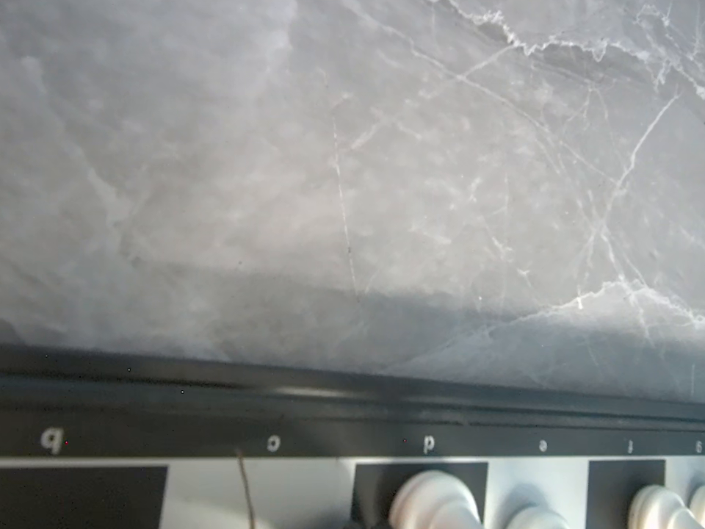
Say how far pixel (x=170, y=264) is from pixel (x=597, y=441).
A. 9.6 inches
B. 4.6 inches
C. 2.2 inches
B
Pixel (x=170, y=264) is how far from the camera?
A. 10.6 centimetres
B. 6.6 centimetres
A
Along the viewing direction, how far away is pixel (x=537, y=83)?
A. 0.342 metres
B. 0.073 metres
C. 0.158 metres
C
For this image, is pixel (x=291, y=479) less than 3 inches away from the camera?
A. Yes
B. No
B
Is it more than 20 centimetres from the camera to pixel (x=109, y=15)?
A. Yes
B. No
B
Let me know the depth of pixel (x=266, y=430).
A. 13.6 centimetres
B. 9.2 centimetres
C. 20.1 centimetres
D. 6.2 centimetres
B
